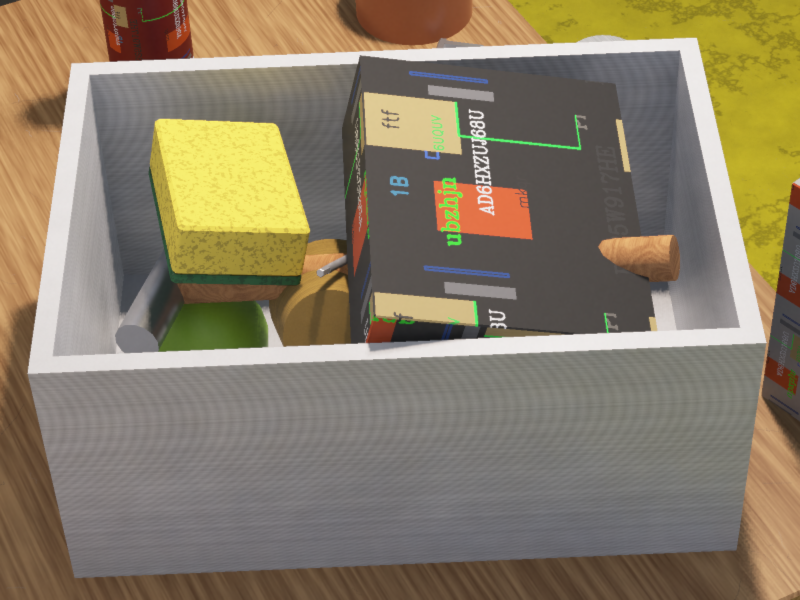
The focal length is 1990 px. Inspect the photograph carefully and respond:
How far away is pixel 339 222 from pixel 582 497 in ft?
0.926

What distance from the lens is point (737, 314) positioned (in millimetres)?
1037

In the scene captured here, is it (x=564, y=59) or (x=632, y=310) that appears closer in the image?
(x=632, y=310)

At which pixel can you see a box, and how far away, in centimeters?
(486, 205), 108.6 centimeters

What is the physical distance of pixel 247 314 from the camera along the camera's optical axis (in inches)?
47.21

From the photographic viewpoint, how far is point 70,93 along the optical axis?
3.891ft

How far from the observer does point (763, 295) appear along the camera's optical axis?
1.289 meters

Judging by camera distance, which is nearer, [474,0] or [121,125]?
[121,125]

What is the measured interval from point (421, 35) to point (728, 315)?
494 millimetres

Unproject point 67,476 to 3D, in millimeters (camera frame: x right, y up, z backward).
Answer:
(-180, -96, -1078)

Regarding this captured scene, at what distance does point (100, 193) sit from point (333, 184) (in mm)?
148

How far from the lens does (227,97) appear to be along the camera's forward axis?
121.4 centimetres

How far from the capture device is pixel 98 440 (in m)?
1.058

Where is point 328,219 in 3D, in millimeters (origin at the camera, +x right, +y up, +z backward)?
(-46, 52, -1287)

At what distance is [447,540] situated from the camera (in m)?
1.126

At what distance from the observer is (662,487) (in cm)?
110.0

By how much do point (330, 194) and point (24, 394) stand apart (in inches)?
9.07

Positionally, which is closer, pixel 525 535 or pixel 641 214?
pixel 525 535
